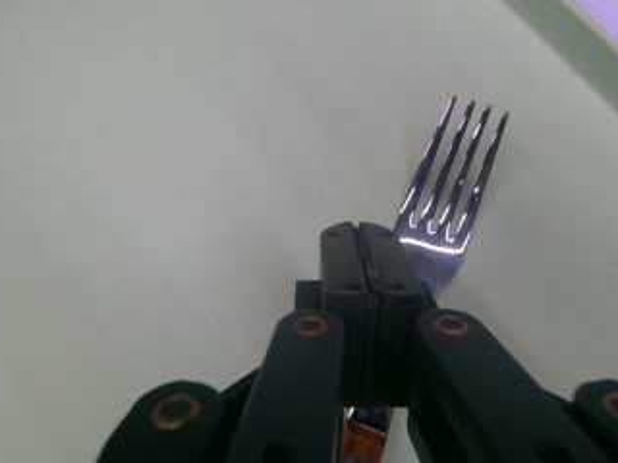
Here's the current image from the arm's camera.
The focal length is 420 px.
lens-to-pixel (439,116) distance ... 15 centimeters.
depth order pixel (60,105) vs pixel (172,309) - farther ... Pixel (60,105).
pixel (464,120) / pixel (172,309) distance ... 12 centimeters.
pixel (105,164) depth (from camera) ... 16 centimeters.
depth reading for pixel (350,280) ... 8 centimeters.
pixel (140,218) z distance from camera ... 15 centimeters.
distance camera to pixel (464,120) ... 15 centimeters.
